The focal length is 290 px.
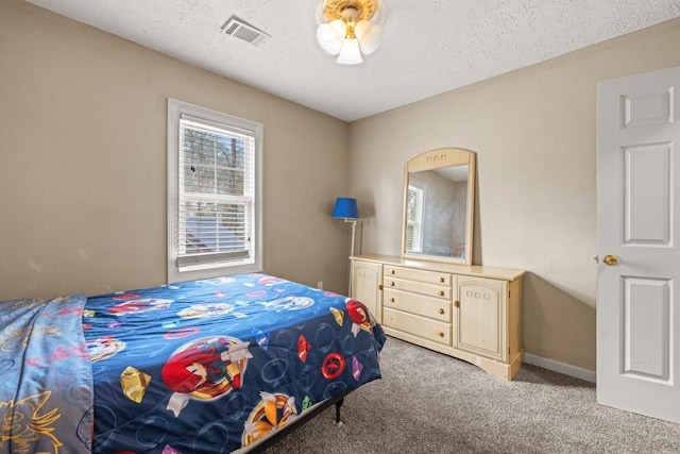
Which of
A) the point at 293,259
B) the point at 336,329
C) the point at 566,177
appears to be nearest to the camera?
the point at 336,329

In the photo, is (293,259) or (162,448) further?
(293,259)

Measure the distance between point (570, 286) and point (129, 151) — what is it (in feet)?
12.0

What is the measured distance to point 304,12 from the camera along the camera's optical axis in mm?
1917

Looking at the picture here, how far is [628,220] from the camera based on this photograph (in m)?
1.88

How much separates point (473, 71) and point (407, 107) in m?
0.88

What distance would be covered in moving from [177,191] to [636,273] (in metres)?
3.40

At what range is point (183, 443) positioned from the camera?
105cm

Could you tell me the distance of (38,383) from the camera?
0.91 metres

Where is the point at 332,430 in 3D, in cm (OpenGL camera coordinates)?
(-5, -119, -171)

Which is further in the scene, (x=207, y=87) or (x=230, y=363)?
(x=207, y=87)

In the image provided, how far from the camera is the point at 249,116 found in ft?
9.75

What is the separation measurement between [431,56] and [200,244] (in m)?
2.58

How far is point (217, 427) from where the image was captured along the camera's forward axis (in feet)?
3.74

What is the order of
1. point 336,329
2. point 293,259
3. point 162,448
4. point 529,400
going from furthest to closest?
point 293,259, point 529,400, point 336,329, point 162,448

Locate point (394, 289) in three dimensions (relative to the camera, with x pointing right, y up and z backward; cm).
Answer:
(57, -65, -302)

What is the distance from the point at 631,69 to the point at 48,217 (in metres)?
4.21

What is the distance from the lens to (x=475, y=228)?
2.88 m

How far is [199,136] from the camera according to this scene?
2.68m

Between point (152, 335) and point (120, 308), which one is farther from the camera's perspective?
point (120, 308)

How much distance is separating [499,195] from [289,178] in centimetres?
218

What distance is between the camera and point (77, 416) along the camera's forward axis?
0.87 metres

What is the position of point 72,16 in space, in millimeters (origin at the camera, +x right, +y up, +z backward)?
(-1836, 1446, -2004)
